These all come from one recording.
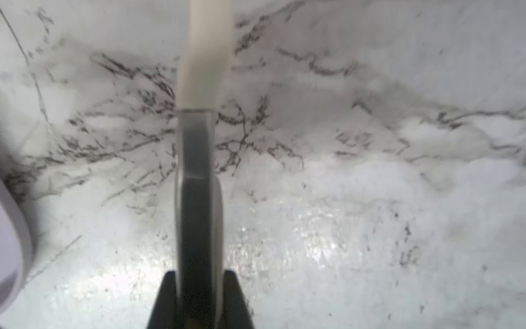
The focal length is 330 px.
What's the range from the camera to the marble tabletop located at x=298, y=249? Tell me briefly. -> Roughly 0.158 m.
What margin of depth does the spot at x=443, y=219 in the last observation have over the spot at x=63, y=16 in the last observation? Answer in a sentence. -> Depth difference is 0.037 m.
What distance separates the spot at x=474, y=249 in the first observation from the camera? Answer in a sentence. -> The spot at x=474, y=249 in the first observation sits about 0.162 m away.
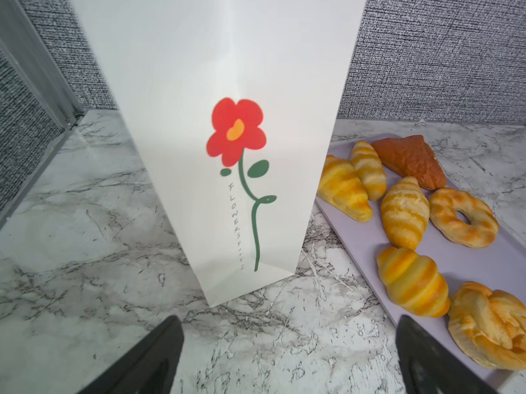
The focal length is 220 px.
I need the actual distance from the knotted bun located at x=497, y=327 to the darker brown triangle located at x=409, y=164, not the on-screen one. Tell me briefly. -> Around 0.252 m, point to point.
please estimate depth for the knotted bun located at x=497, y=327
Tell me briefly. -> About 0.205 m from the camera.
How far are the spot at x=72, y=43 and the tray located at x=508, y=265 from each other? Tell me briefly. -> Roughly 0.811 m in a straight line.
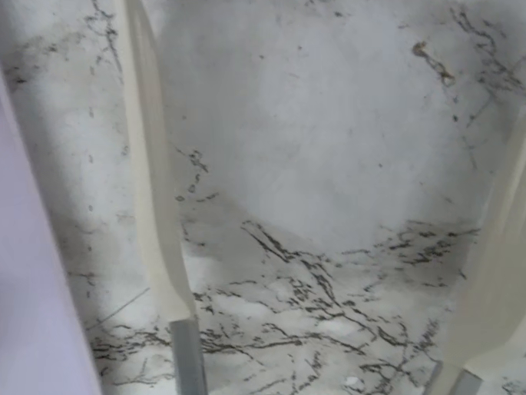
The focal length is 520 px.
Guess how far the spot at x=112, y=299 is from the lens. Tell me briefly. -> About 0.175 m from the camera.
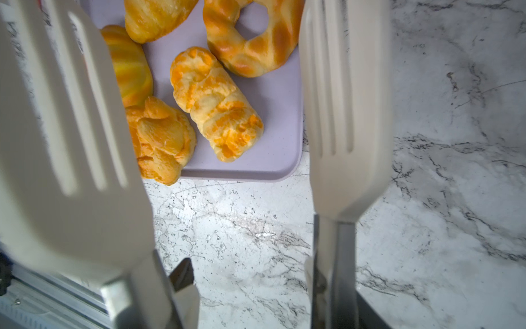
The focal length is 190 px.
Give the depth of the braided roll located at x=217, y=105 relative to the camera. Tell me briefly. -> Roughly 0.185 m.
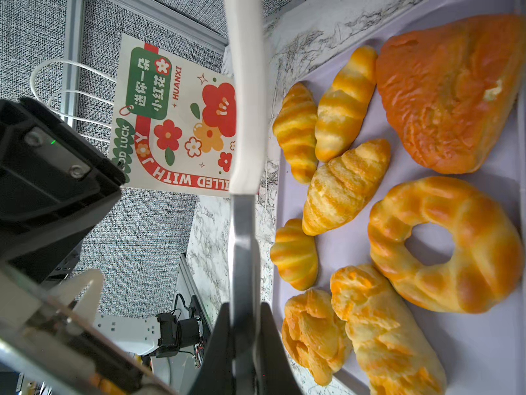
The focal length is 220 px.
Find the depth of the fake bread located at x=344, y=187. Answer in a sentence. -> I'd say 0.245 m.
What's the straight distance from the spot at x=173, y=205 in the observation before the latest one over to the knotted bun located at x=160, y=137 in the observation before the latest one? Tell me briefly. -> About 0.104 m apart.
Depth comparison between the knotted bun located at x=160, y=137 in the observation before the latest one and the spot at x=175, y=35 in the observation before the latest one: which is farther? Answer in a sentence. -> The farther one is the spot at x=175, y=35 in the observation before the latest one.
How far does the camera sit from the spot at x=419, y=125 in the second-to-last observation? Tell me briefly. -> Roughly 0.202 m.
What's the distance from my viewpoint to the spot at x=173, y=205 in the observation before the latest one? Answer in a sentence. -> I'd say 0.259 m.
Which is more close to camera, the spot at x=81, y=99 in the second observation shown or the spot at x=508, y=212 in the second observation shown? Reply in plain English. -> The spot at x=508, y=212 in the second observation shown, by the look of it.
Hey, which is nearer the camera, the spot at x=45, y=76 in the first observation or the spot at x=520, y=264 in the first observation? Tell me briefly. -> The spot at x=45, y=76 in the first observation, I think.
